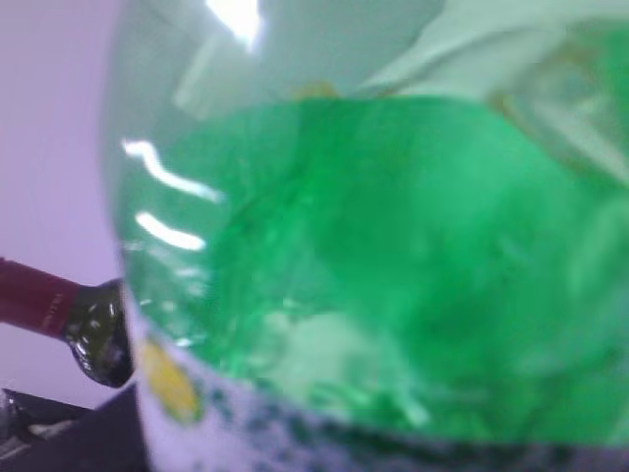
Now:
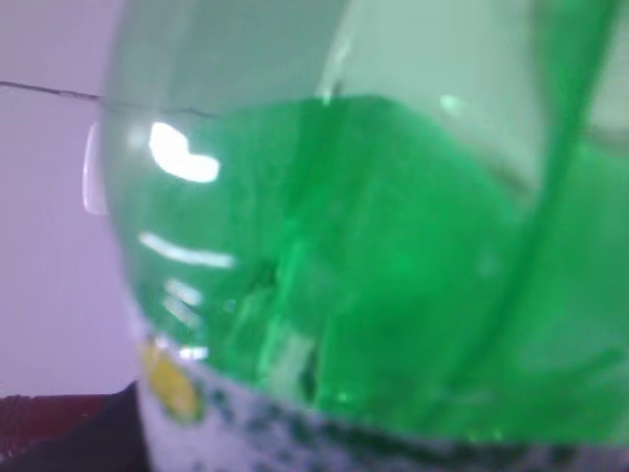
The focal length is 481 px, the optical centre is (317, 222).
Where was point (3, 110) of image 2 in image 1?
out of view
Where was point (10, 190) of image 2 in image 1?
[23, 57]
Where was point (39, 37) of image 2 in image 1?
out of view
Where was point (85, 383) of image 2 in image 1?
hidden
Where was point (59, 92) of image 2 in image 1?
out of view
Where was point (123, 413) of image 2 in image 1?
on the gripper
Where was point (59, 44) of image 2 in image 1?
out of view
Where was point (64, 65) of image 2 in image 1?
out of view
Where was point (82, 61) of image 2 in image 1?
out of view
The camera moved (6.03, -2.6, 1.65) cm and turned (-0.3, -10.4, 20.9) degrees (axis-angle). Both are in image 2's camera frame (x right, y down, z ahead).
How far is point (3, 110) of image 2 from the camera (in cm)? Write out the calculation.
Same point in image 1: out of view, so can't triangulate
Depth ≈ 36.3 cm
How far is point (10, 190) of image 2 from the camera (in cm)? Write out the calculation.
Same point in image 1: (23, 57)
Lens distortion: small
Without the rotation = (23, 57) rotated by (0.3, 10.4, -20.9) degrees = (95, 160)
Disparity in x = 95 - 10 = 85 px
Pixels from centre = 95 - 317 = -222 px
Depth = (focal length * move right - pixels from centre * move ahead) / disparity = (481 * 6.03 - (-222) * 1.65) / 85 = (2900.43 - (-366.3)) / 85 = 3266.73 / 85 = 38.4 cm
